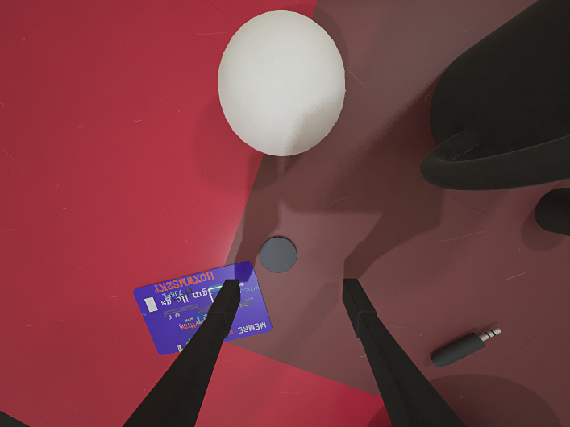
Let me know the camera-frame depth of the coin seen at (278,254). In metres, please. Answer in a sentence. The distance between the lens and the coin seen at (278,254) is 0.147 m.
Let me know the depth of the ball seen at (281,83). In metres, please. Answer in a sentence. The distance between the lens and the ball seen at (281,83) is 0.079 m.
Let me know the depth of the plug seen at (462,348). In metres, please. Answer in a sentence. The distance between the lens and the plug seen at (462,348) is 0.148 m.
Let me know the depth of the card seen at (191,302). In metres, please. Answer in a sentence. The distance between the lens and the card seen at (191,302) is 0.157 m.
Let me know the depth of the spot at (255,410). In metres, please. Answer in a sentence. The distance between the lens and the spot at (255,410) is 0.173 m.
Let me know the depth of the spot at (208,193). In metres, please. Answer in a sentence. The distance between the lens and the spot at (208,193) is 0.144 m.
